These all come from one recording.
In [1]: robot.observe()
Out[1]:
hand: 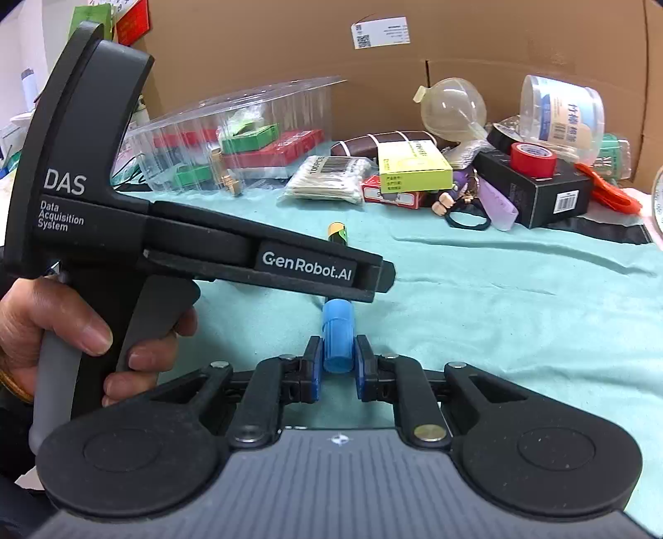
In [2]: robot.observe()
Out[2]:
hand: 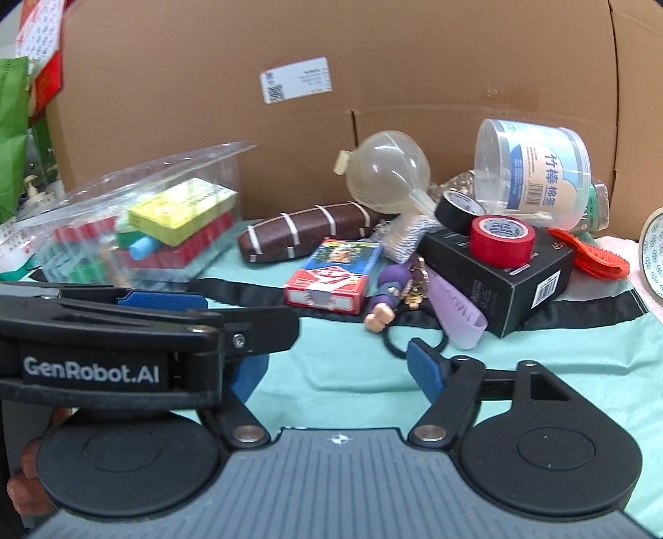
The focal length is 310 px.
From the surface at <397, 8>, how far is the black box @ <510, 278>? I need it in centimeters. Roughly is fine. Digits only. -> 28
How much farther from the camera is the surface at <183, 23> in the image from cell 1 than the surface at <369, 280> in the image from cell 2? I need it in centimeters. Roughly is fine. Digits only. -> 15
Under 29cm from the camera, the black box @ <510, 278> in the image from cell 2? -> yep
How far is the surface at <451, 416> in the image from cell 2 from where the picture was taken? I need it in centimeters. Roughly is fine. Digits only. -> 6
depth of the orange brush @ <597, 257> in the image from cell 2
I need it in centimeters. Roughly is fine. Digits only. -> 19
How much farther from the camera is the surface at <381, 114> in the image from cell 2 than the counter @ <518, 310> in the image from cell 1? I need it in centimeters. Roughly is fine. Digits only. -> 13
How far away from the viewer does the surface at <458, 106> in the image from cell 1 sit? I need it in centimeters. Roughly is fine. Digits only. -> 31
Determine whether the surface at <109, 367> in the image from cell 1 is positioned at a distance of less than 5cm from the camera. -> nope
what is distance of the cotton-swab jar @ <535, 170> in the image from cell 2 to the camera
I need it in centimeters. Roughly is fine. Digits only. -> 18
